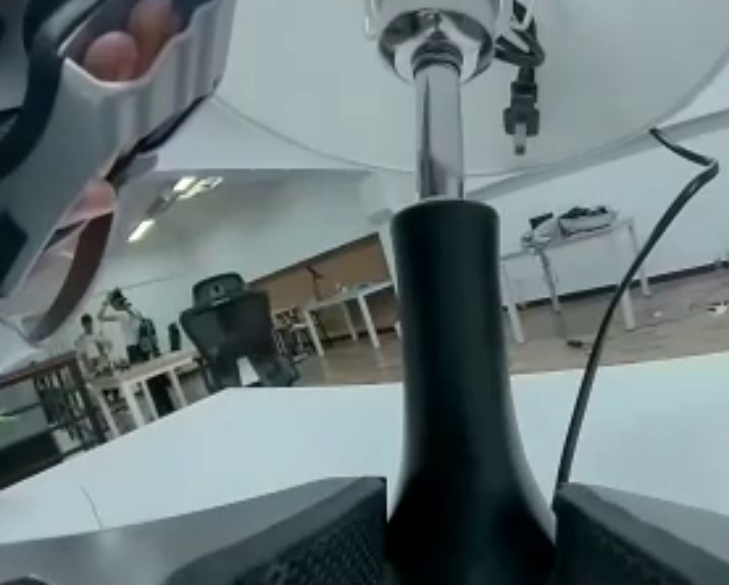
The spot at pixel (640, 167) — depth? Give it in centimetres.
The depth of the spot at pixel (640, 167) is 301 centimetres.

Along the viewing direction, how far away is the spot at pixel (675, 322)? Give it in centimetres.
From the lens, the spot at pixel (675, 322) is about 207 centimetres away.

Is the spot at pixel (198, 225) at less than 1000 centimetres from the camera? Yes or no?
yes

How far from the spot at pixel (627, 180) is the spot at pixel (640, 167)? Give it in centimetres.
The spot at pixel (640, 167) and the spot at pixel (627, 180) sit about 18 centimetres from each other.

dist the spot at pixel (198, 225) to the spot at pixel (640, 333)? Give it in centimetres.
The spot at pixel (198, 225) and the spot at pixel (640, 333) are 582 centimetres apart.

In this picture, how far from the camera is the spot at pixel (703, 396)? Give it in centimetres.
The distance between the camera and the spot at pixel (703, 396) comes out to 19 centimetres.

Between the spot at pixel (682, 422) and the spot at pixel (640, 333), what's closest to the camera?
Of the spot at pixel (682, 422) and the spot at pixel (640, 333), the camera is closer to the spot at pixel (682, 422).

